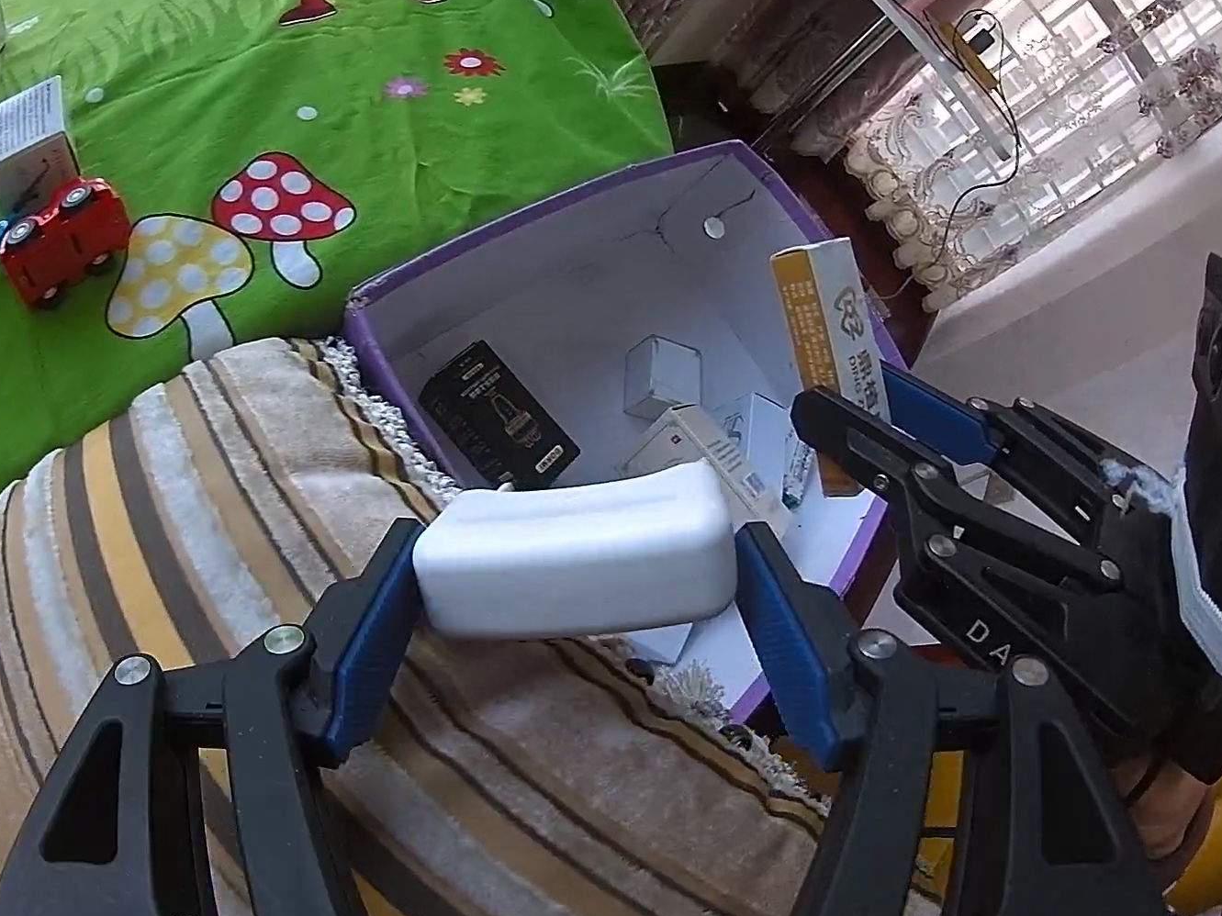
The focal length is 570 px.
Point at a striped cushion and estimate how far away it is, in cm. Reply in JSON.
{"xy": [524, 795], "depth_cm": 8.9}
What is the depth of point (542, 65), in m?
0.308
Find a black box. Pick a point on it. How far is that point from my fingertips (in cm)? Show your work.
Where the fingertips would meet: at (577, 527), depth: about 13.1 cm
Black box: at (474, 396), depth: about 28.9 cm
Ahead = object depth - fingertip depth = 28.9 - 13.1 = 15.8 cm
Right of the fingertips: about -5.3 cm
Down from the fingertips: about -2.6 cm
Straight-line distance = sqrt(ahead^2 + right^2 + down^2) = sqrt(15.8^2 + (-5.3)^2 + (-2.6)^2) = 16.9 cm
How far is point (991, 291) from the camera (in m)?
1.284
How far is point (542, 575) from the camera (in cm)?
9.4
